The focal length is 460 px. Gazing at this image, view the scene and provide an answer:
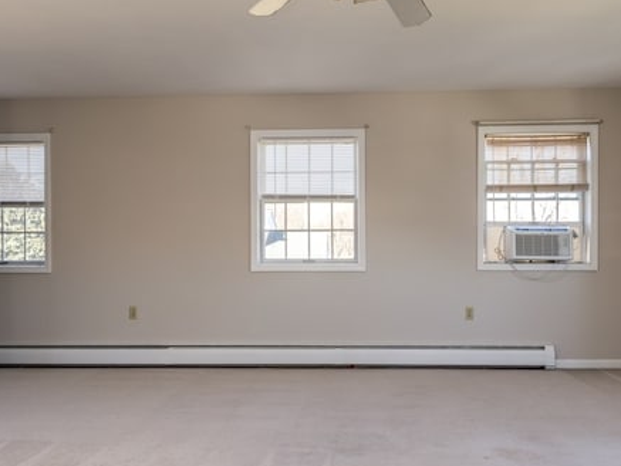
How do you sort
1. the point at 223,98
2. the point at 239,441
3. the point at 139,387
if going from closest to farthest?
the point at 239,441 → the point at 139,387 → the point at 223,98

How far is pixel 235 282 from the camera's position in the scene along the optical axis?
4.31m

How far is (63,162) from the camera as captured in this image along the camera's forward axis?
14.6 feet

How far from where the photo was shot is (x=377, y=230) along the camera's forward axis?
4.21 m

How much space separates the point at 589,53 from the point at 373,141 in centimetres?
178

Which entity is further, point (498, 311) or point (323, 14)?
point (498, 311)

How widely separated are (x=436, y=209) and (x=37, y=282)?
374 cm

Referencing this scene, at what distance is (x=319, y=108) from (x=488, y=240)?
1.95 m

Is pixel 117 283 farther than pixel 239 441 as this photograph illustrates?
Yes

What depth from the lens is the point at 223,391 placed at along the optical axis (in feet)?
11.6

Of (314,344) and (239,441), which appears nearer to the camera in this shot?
(239,441)

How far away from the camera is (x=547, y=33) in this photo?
2925mm

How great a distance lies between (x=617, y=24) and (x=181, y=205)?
3.60 metres

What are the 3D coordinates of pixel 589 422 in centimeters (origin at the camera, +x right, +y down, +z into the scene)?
(173, 118, 276)

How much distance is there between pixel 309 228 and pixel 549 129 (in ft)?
7.64

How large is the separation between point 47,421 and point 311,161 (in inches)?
111

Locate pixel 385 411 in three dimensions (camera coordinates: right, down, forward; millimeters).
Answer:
(502, 1183, 3027)

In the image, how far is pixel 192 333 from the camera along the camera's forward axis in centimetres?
432

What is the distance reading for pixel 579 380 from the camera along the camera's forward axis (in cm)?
364

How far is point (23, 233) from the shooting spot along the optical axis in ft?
14.8

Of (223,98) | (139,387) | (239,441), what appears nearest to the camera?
(239,441)

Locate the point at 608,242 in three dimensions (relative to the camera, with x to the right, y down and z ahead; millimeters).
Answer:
(2661, 83, 3999)

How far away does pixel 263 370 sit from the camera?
408 centimetres
